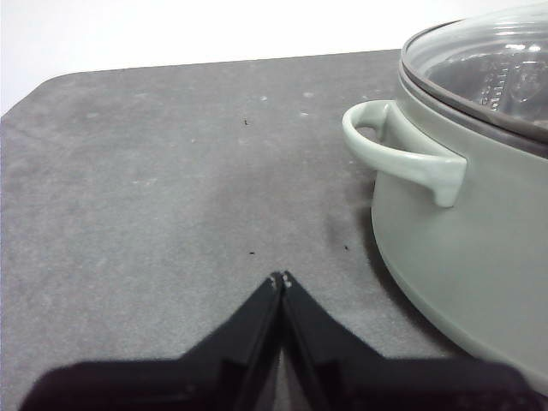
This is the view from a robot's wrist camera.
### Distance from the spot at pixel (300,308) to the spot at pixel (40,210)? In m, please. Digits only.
0.345

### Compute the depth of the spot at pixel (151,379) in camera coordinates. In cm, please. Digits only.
5.4

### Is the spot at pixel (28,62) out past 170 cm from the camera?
No

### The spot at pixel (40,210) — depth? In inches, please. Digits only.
14.2

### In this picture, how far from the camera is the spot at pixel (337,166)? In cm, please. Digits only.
40.2

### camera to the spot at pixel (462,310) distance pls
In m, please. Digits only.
0.198

